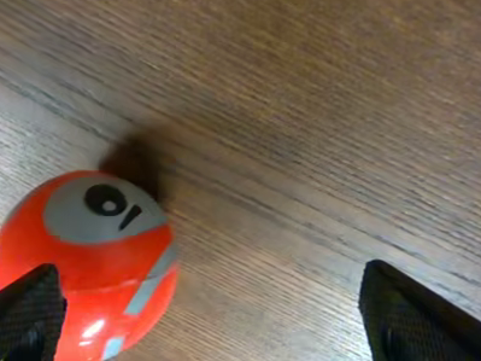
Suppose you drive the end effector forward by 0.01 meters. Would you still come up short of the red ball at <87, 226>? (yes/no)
yes
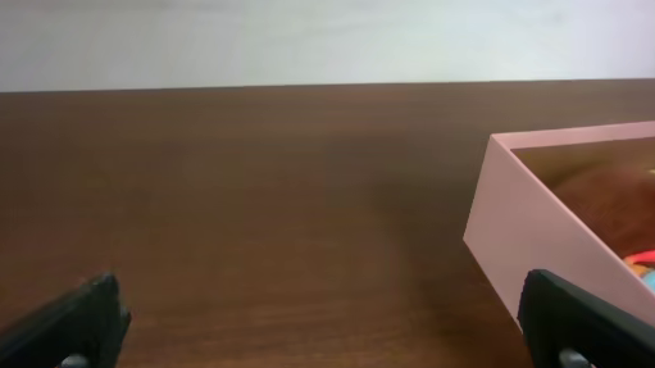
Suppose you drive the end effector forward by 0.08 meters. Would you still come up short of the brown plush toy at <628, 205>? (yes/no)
yes
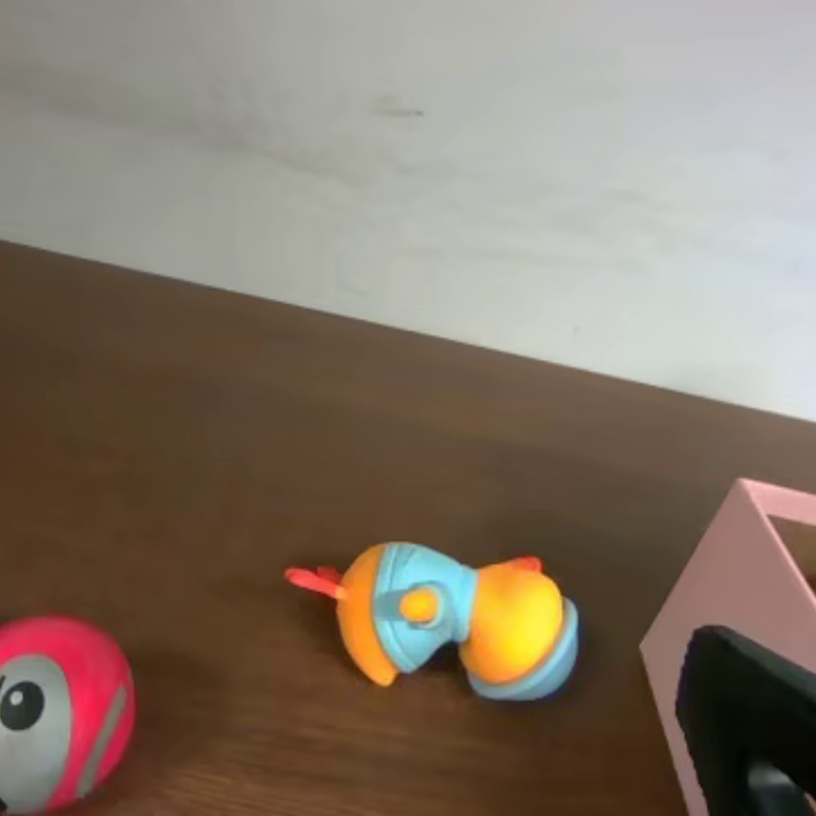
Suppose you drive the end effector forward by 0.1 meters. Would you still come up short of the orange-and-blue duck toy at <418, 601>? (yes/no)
yes
